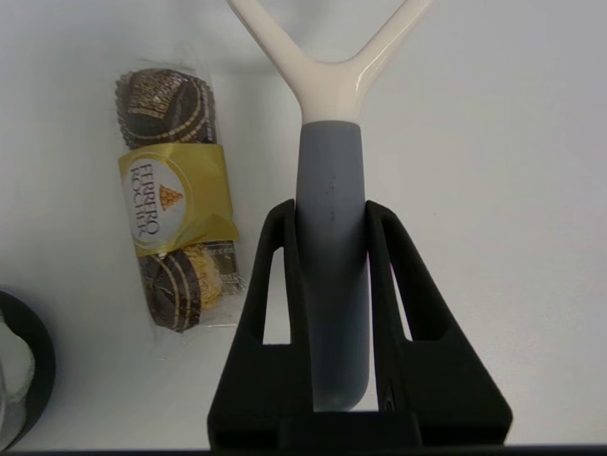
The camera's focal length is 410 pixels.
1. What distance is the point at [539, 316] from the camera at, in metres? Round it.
Approximately 0.19 m.
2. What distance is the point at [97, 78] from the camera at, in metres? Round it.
Approximately 0.20 m.
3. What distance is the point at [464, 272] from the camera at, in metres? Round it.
Approximately 0.20 m.
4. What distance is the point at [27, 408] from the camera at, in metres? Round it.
Approximately 0.16 m.
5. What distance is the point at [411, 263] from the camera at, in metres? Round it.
Approximately 0.10 m.
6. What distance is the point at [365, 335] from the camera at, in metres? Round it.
Approximately 0.11 m.
